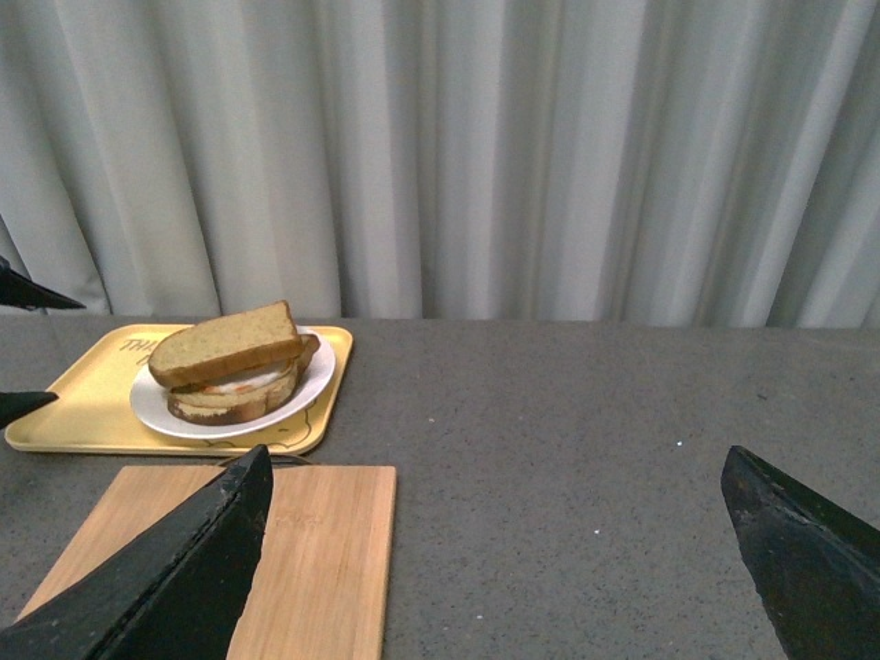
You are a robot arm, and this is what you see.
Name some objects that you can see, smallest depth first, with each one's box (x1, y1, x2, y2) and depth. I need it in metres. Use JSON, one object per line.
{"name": "wooden cutting board", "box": [21, 466, 396, 660], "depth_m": 0.366}
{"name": "sandwich", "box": [148, 301, 320, 426], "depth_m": 0.520}
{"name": "white plate", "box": [129, 327, 336, 440], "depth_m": 0.532}
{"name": "yellow tray", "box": [6, 324, 353, 456], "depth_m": 0.566}
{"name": "gray curtain", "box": [0, 0, 880, 327], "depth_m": 0.664}

